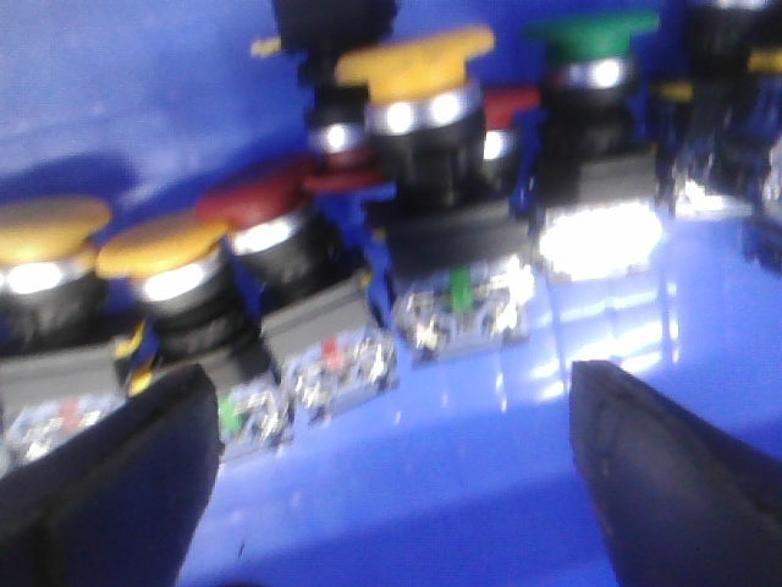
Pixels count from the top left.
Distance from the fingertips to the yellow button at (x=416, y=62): 85mm.
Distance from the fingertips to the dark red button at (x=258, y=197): 82mm.
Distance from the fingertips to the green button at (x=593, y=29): 118mm.
